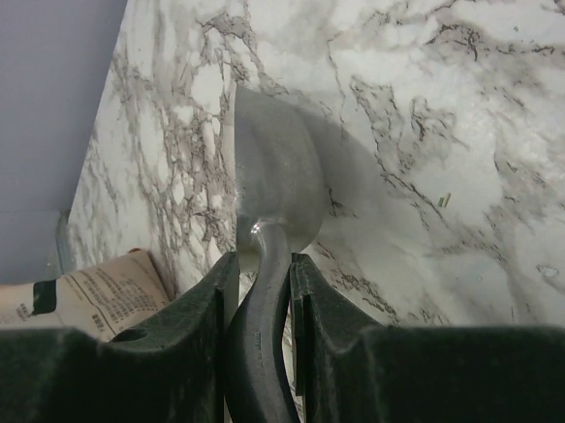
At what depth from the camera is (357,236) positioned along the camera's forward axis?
0.651 ft

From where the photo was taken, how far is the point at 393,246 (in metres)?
0.182

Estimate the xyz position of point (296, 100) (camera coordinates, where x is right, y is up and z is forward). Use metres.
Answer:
(0.008, 0.069, 0.237)

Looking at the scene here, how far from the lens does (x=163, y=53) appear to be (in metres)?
0.390

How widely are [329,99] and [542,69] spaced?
0.104 metres

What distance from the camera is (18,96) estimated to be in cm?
53.5

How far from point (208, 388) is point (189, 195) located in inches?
10.56

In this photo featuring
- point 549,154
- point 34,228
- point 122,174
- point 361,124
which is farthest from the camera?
point 34,228

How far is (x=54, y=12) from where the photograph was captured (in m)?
0.481

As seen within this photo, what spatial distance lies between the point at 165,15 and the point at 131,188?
0.193m

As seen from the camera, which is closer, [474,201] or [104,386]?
[104,386]

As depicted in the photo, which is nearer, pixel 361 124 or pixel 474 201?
pixel 474 201

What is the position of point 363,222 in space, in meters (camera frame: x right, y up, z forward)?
(0.042, -0.005, 0.195)

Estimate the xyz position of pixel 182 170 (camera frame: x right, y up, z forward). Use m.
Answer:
(-0.091, 0.037, 0.349)

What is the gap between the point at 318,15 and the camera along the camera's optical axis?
22.4cm

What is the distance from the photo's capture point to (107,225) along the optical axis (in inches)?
20.21

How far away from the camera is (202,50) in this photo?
0.328 meters

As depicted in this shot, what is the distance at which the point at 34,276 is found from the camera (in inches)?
31.88

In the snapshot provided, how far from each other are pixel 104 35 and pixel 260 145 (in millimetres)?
492

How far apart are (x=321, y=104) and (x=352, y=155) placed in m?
0.040

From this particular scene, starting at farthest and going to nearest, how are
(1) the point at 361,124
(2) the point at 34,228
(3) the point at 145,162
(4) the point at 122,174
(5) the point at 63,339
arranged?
(2) the point at 34,228 → (4) the point at 122,174 → (3) the point at 145,162 → (1) the point at 361,124 → (5) the point at 63,339

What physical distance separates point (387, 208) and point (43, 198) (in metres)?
0.689

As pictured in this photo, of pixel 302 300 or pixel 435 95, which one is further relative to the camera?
pixel 435 95
